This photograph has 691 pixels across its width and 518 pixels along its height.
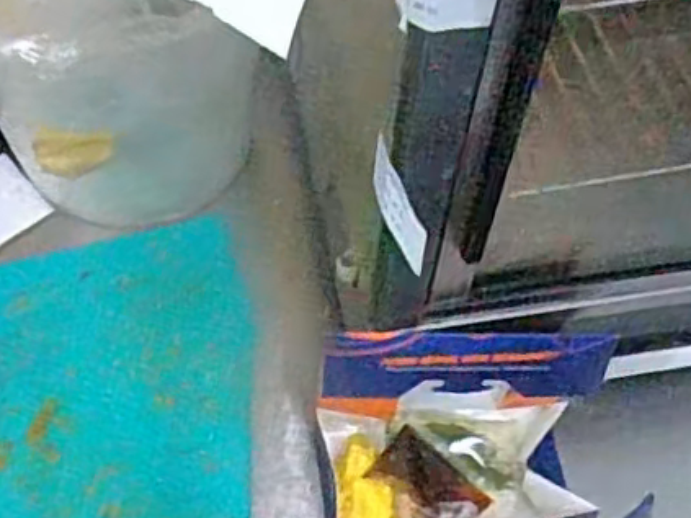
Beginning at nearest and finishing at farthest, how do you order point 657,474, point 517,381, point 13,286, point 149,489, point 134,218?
point 517,381
point 149,489
point 13,286
point 134,218
point 657,474

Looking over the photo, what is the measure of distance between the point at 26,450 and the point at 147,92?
0.273 m

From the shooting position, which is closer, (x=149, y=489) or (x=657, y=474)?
(x=149, y=489)

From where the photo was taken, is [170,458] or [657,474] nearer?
[170,458]

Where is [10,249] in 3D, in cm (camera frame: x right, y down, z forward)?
(-28.0, -0.8, 75.6)

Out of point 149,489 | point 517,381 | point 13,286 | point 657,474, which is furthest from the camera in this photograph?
point 657,474

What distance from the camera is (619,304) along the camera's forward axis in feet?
1.910

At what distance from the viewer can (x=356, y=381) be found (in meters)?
0.551

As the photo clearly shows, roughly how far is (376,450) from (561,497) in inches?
4.94

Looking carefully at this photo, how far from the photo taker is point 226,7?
0.281 m

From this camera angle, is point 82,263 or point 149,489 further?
point 82,263

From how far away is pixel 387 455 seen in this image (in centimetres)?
60.2

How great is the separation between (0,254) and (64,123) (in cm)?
17.1

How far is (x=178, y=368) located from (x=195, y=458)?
0.073 meters

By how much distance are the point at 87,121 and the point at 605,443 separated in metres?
0.786

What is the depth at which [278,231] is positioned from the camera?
0.770 meters

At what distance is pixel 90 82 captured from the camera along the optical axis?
0.628 meters

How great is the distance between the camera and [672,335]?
2.036ft

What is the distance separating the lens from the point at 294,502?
0.629 m

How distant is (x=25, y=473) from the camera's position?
2.090ft

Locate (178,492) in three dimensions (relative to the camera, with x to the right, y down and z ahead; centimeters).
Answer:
(-11.8, 16.5, 63.9)

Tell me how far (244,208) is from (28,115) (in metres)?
0.220

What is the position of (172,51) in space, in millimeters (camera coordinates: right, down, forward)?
(-125, -149, 659)
